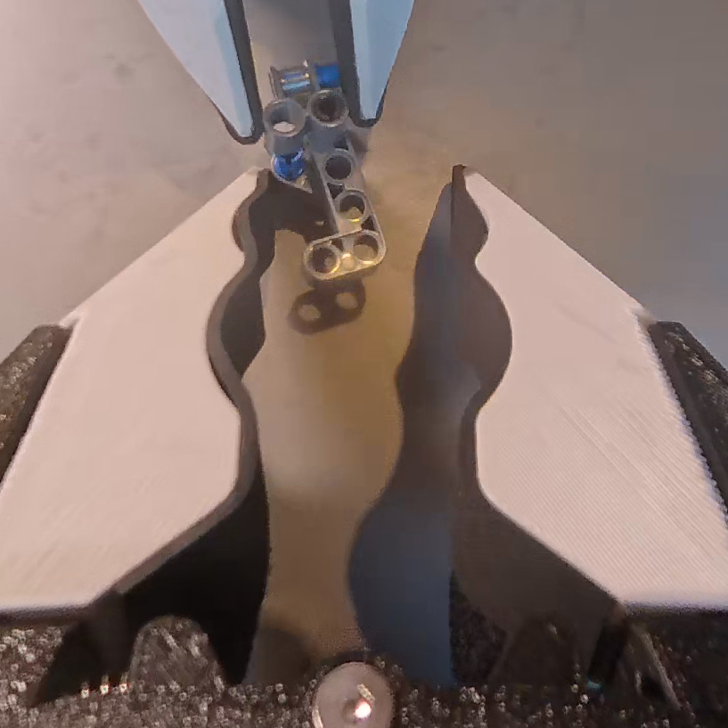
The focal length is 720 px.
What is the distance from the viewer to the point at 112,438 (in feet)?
0.266

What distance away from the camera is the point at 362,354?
14.9 centimetres

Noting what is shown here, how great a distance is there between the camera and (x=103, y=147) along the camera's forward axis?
15.1cm

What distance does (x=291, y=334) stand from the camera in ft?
0.489

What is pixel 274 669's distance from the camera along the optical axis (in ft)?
0.471

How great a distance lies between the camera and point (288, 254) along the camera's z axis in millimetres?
150

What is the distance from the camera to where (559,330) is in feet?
0.310

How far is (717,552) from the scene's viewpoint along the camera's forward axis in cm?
7.1
